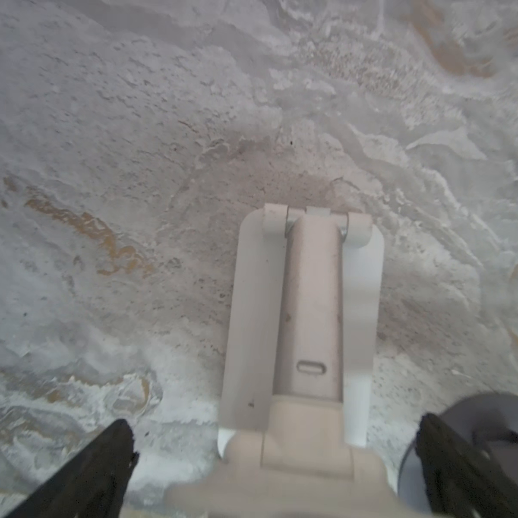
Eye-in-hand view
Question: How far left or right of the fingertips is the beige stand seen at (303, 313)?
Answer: right: 11 millimetres

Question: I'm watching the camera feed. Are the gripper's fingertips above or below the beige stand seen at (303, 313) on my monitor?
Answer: below

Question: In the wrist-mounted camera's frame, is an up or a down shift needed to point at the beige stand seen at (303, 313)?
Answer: up

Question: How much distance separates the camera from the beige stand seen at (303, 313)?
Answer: 99 millimetres

